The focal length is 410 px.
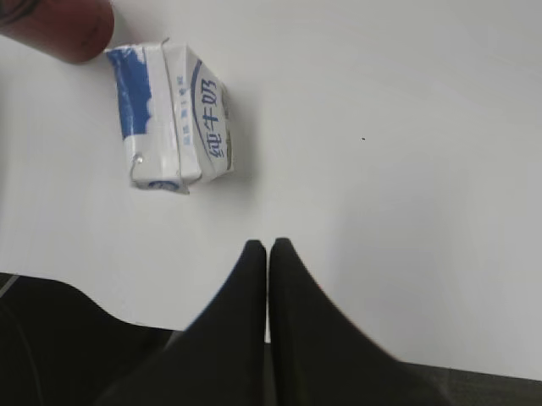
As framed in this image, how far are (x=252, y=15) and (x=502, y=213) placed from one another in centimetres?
21.4

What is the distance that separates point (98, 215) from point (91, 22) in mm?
125

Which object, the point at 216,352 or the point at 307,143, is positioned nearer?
the point at 216,352

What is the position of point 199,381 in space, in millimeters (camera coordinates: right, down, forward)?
(-10, 28, 59)

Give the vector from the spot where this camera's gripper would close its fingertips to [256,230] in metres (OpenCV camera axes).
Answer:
(-0.010, 0.004, 0.165)

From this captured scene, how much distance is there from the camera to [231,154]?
0.277 metres

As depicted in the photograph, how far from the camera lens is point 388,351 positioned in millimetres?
288

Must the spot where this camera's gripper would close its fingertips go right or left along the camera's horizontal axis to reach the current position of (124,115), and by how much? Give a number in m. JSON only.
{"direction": "left", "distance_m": 0.064}

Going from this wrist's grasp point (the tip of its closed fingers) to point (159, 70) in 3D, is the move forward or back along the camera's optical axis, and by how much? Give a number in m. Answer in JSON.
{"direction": "forward", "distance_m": 0.063}

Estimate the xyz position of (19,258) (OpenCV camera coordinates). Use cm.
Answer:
(-17.6, 4.9, 29.1)

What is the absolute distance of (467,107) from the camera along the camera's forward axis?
0.279m

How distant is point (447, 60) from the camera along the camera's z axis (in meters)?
0.277

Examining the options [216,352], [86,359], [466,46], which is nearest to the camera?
[216,352]

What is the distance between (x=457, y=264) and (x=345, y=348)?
244 mm

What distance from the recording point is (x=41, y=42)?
0.233 m

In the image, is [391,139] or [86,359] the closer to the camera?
[391,139]

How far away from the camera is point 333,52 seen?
27.9cm

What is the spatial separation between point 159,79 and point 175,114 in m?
0.016

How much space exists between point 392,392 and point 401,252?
24.1 cm

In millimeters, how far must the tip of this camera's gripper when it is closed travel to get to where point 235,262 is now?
170

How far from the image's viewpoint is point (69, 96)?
28.4 cm

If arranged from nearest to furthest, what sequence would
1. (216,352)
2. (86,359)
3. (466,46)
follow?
(216,352)
(466,46)
(86,359)

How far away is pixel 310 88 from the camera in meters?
0.281

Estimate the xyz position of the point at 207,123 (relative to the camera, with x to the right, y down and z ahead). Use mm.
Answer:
(-34, -33, 216)

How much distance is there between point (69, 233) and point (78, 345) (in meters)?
0.083

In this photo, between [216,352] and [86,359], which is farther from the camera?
[86,359]

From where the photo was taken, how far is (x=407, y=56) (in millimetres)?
278
